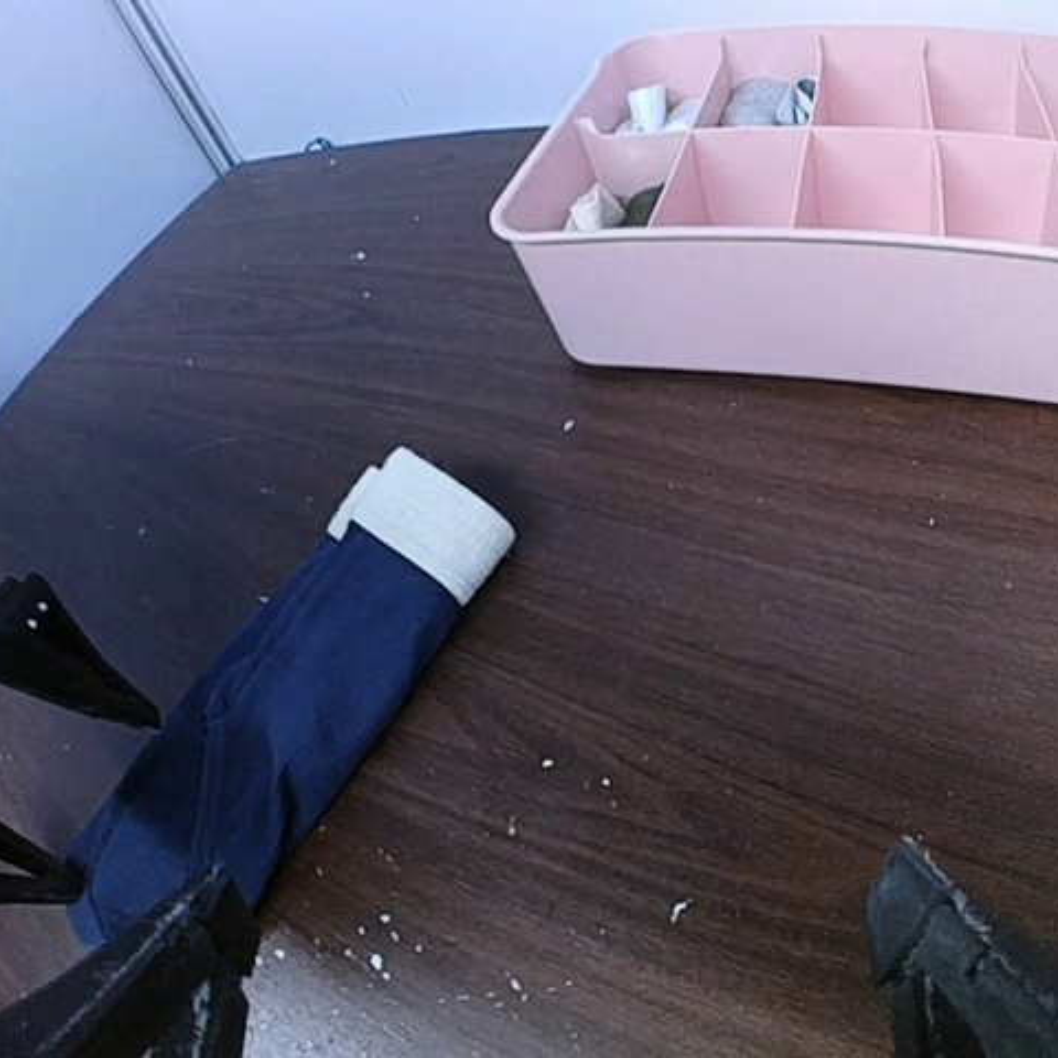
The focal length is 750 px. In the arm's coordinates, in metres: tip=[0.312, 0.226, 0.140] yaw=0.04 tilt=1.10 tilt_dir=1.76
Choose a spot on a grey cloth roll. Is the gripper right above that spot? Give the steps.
Grey cloth roll: pixel (774, 100)
Going straight down, the gripper lands at: (689, 973)
Offset right in the image ~ 0.113 m
Offset up in the image ~ 0.405 m
Image right, in the arm's axes = (cos(yaw), sin(yaw)) = (cos(0.04), sin(0.04)) = (0.999, 0.040)
Image up, in the arm's axes = (-sin(yaw), cos(yaw)) = (-0.040, 0.999)
Move = offset right * image right + offset up * image up = 0.113 * (0.999, 0.040) + 0.405 * (-0.040, 0.999) = (0.097, 0.409) m
New position = tip + move = (0.312, 0.226) + (0.097, 0.409) = (0.409, 0.635) m
Length of the move = sqrt(0.097**2 + 0.409**2) = 0.420 m
Lined up (within 0.02 m)? 0.420 >= 0.02, so no
